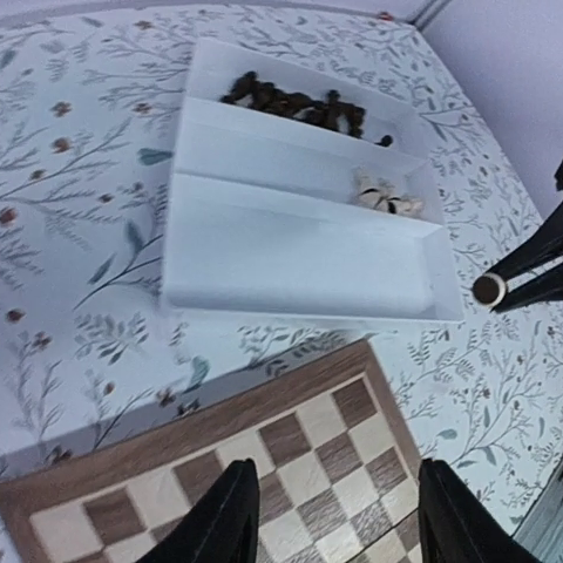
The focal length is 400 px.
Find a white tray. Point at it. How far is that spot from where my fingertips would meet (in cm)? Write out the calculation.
Where the fingertips would meet: at (339, 478), depth ≈ 9.4 cm
White tray: at (251, 251), depth ≈ 31.1 cm
Forward = object depth - fingertip depth = 31.1 - 9.4 = 21.7 cm
Right of the fingertips ≈ -6.8 cm
Down from the fingertips ≈ -7.1 cm
Distance = √(forward² + right² + down²) = √(21.7² + (-6.8)² + (-7.1)²) = 23.8 cm
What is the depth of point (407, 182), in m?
0.432
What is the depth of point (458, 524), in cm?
6.3
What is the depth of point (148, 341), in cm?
24.8
